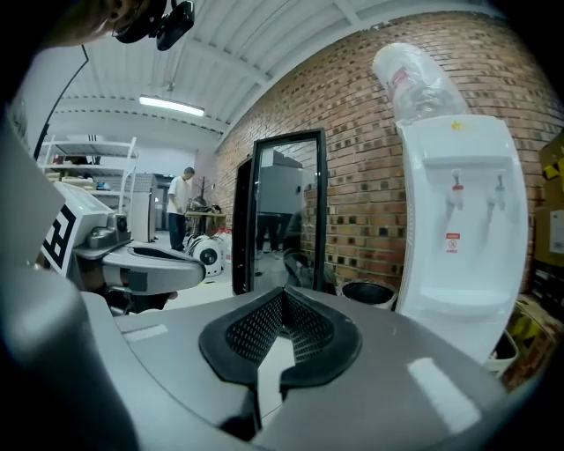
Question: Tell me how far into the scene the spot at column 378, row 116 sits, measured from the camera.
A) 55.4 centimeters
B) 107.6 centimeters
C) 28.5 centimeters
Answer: A

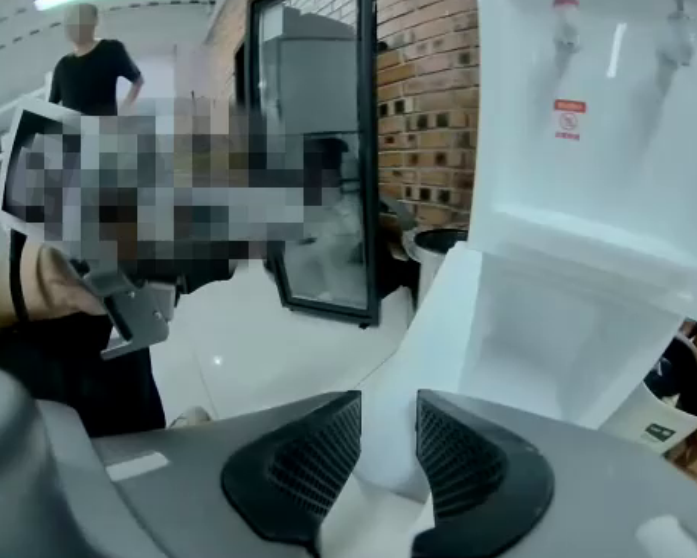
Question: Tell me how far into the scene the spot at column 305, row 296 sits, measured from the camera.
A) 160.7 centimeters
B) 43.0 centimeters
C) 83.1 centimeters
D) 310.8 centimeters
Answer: C

